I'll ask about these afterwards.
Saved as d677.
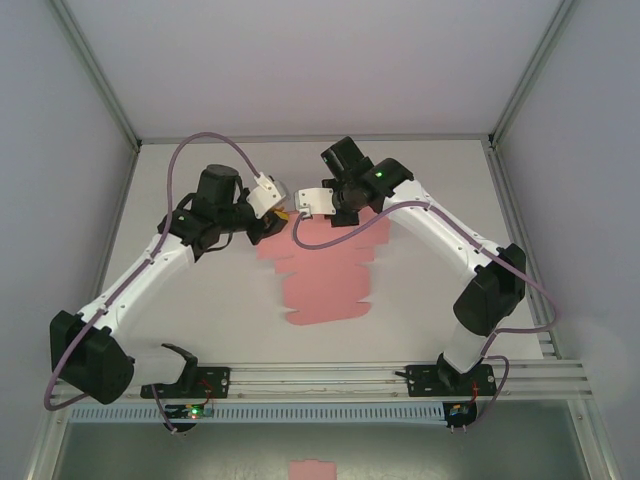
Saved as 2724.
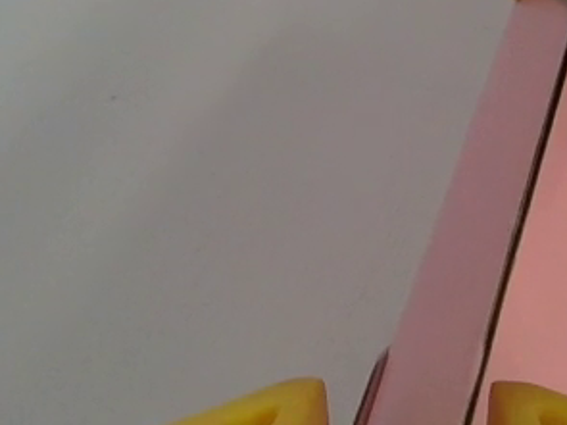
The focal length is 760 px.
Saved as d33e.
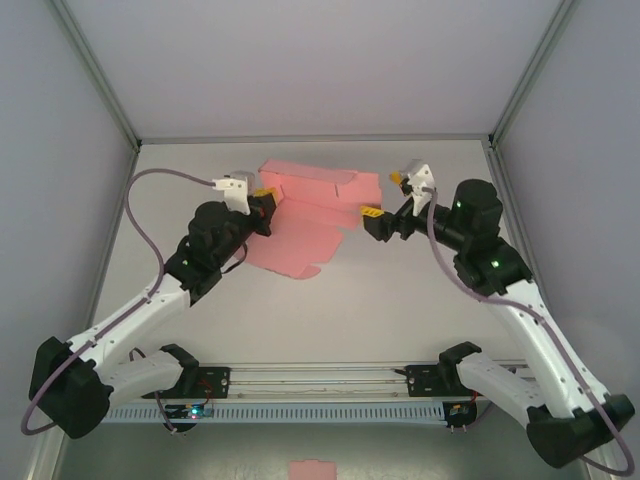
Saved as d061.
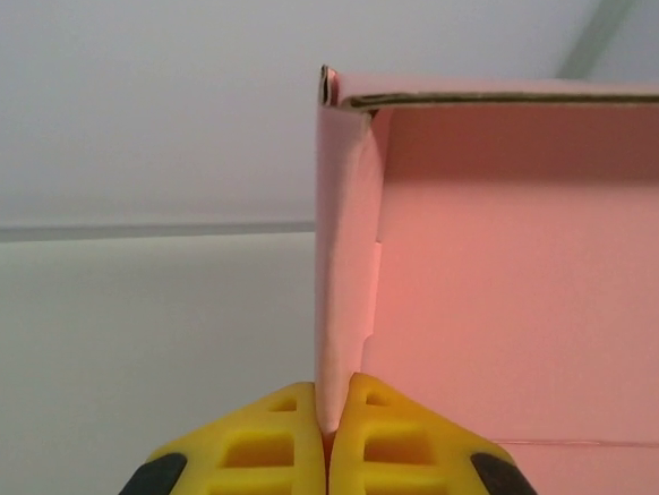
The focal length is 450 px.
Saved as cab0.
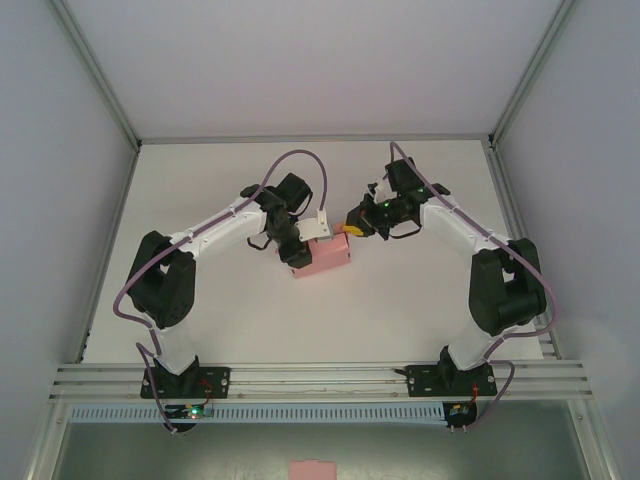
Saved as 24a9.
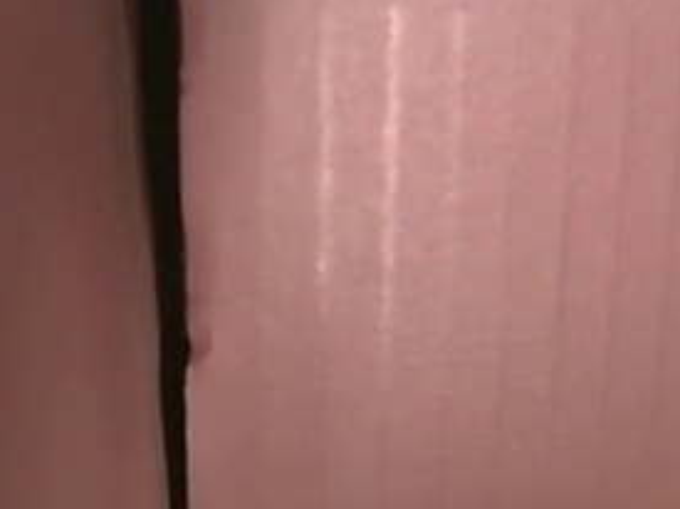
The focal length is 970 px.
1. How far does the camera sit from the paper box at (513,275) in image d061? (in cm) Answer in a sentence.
Seen from the camera, the paper box at (513,275) in image d061 lies at a depth of 12.6cm.
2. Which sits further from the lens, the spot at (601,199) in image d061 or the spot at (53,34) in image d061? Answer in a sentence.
Between the spot at (53,34) in image d061 and the spot at (601,199) in image d061, the more distant from the lens is the spot at (53,34) in image d061.
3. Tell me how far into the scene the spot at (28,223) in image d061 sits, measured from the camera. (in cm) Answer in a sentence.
The camera sees the spot at (28,223) in image d061 at a depth of 49.6cm.
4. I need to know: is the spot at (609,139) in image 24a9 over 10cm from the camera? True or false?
false
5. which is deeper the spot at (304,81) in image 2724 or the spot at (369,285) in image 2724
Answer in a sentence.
Between the spot at (304,81) in image 2724 and the spot at (369,285) in image 2724, the object deeper in the scene is the spot at (304,81) in image 2724.
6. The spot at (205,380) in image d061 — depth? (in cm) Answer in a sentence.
The z-distance from the camera to the spot at (205,380) in image d061 is 41.2cm.
